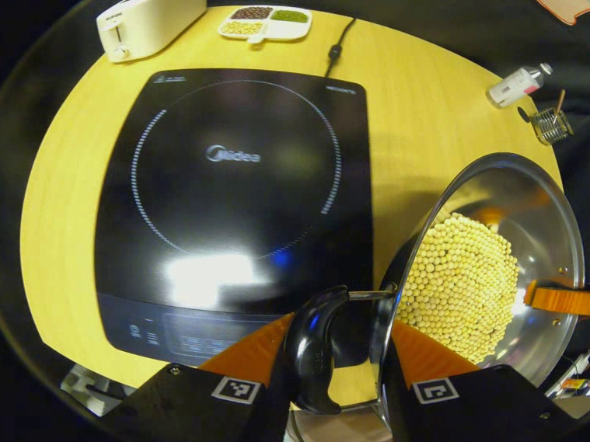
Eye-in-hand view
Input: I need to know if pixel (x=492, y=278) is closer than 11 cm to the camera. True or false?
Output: False
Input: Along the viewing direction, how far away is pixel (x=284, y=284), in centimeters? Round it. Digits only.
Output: 18
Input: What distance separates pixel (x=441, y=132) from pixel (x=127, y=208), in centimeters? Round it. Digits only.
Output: 32
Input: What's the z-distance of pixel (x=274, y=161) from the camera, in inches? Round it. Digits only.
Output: 8
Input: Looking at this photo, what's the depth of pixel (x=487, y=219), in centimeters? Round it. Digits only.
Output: 16
